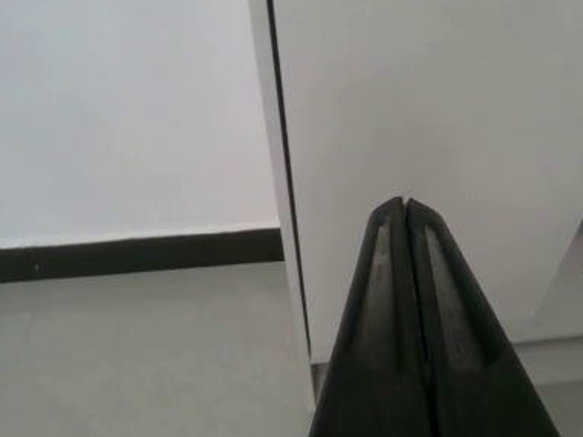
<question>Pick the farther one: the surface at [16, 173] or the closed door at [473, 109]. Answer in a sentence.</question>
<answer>When the surface at [16, 173] and the closed door at [473, 109] are compared by camera distance, the farther is the surface at [16, 173].</answer>
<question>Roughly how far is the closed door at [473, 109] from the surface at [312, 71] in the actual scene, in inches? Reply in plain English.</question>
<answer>Straight-line distance, the closed door at [473, 109] to the surface at [312, 71]: 3.7 inches.</answer>
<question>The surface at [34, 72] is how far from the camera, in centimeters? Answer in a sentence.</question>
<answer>The surface at [34, 72] is at a depth of 50.7 centimeters.</answer>
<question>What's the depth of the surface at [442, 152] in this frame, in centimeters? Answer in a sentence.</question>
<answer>The camera sees the surface at [442, 152] at a depth of 28.7 centimeters.</answer>
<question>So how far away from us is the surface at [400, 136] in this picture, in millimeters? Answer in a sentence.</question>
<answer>The distance from the camera to the surface at [400, 136] is 278 millimeters.</answer>
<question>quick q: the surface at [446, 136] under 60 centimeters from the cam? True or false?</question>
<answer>true</answer>
